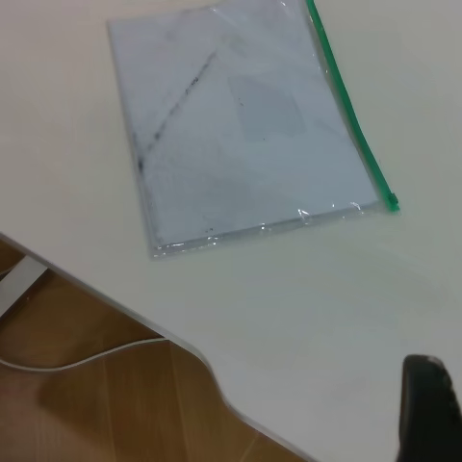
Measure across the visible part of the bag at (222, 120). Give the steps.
True size ≈ 22.1 cm
Edge pixels: (130, 139), (335, 98)
Size in the image = √((335 - 130)² + (139 - 98)²) = 209 px
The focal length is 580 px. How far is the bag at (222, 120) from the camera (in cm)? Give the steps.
Distance = focal length · true size / size in the image = 580 · 22.1 / 209 = 61.3 cm
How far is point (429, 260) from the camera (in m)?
0.54
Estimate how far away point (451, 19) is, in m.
0.73
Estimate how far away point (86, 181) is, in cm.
55.7
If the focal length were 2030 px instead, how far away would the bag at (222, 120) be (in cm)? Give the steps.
Distance = focal length · true size / size in the image = 2030 · 22.1 / 209 = 214.7 cm
